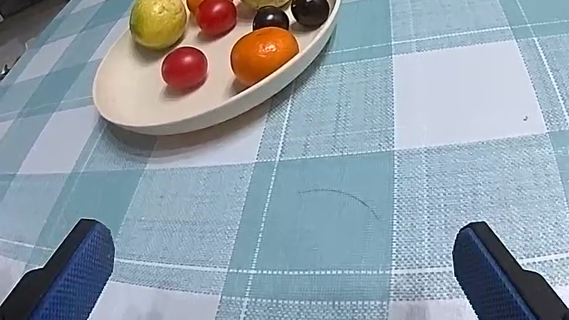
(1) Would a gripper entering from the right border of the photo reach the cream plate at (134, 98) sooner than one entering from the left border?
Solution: no
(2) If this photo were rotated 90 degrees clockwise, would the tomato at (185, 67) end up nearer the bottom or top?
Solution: top
